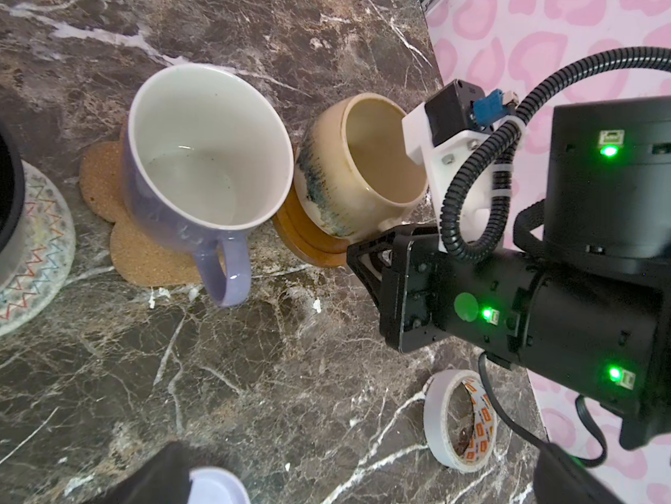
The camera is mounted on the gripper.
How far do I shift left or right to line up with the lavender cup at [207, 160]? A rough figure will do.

The TCP must translate sideways to align with the lavender cup at [207, 160], by 4 inches to the left.

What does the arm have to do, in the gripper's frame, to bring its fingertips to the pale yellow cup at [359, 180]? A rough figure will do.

Measured from the fingertips in the gripper frame, the pale yellow cup at [359, 180] lies 0 inches to the right, 1 inch up and 7 inches forward.

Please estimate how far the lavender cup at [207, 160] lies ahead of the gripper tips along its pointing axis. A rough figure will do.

Along the gripper's pointing direction, the lavender cup at [207, 160] lies ahead of the fingertips by 9 inches.

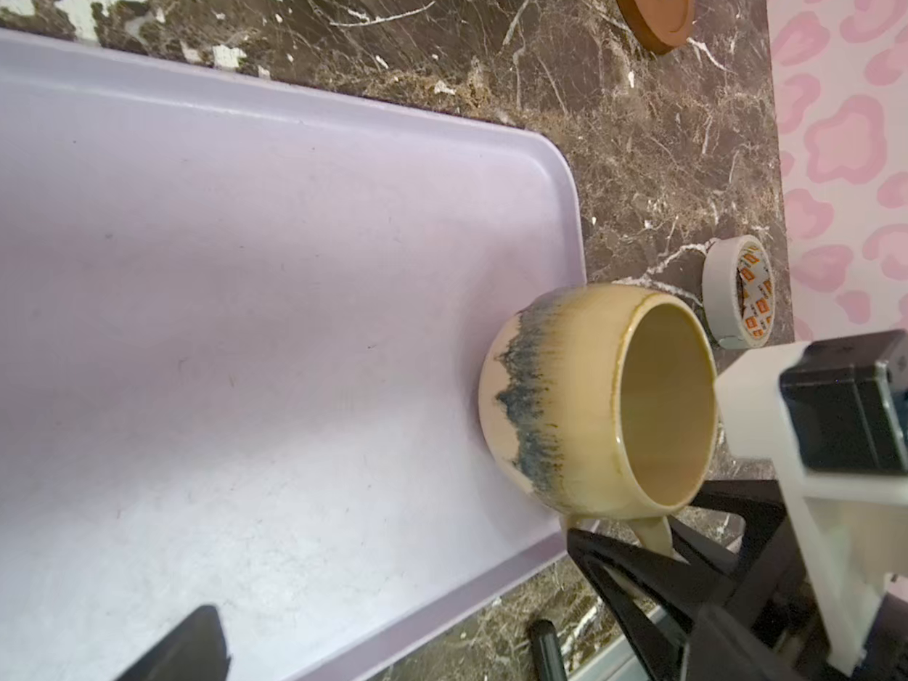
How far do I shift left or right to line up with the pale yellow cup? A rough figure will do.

The TCP must translate sideways to align with the pale yellow cup, by 2 inches to the right.

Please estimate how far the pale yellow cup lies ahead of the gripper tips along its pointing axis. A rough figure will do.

Along the gripper's pointing direction, the pale yellow cup lies ahead of the fingertips by 3 inches.

